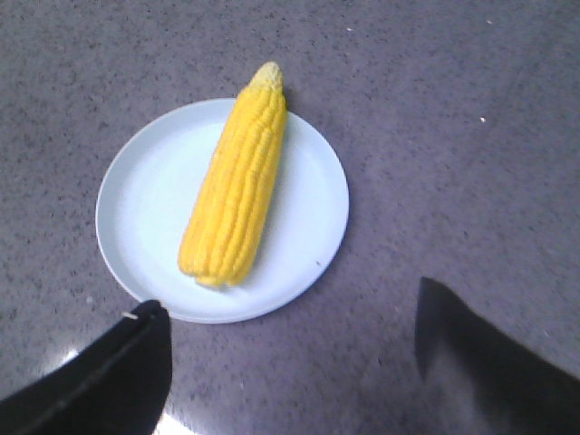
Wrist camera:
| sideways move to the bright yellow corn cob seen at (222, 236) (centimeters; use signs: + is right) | -4.6 |
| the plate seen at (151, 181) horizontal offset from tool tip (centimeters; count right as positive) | -11.2 |
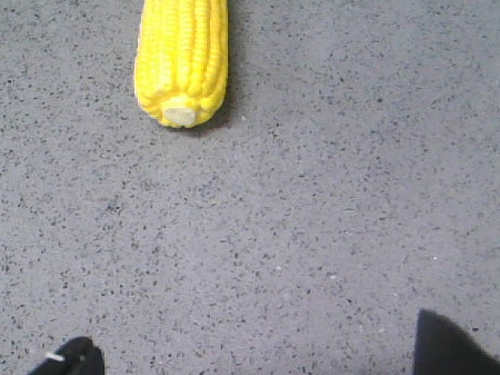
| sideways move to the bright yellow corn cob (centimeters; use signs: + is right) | -4.2 |
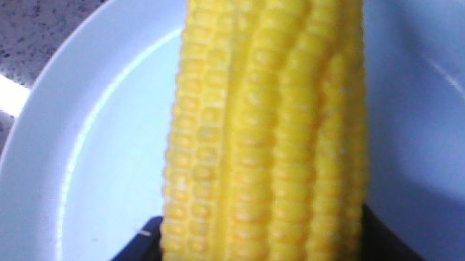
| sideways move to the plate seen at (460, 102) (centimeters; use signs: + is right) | +5.7 |
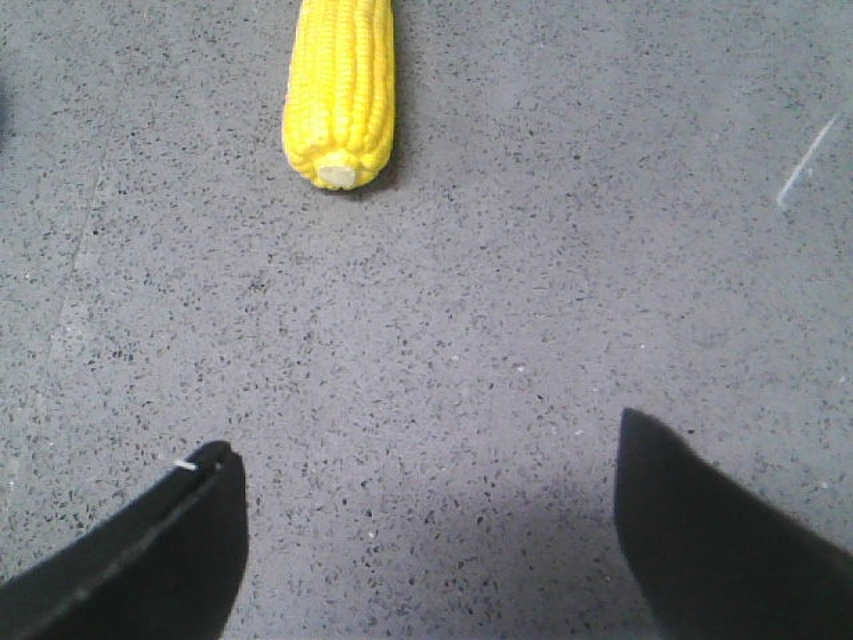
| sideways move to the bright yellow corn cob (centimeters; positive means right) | -4.1 |
